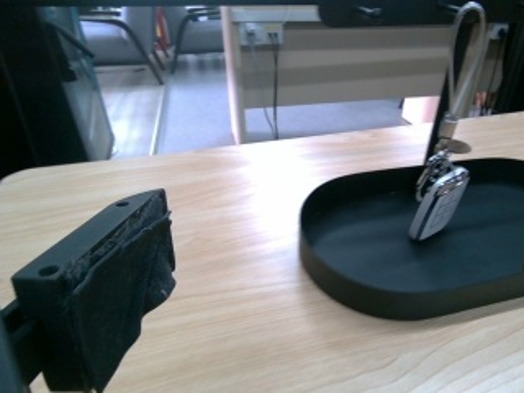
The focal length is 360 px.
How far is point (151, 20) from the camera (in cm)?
294.6
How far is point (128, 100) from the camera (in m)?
2.547
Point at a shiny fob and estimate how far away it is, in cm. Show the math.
Location: (439, 200)
Edges: (417, 239), (460, 168)
Size in pixels = sqrt((460 - 417)^2 + (239 - 168)^2) = 83 px
Real size: about 7.1 cm
Depth = focal length * real size / size in pixels = 360 * 7.1 / 83 = 30.8 cm
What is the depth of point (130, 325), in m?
0.071
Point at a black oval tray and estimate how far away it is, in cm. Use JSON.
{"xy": [397, 277], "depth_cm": 27.7}
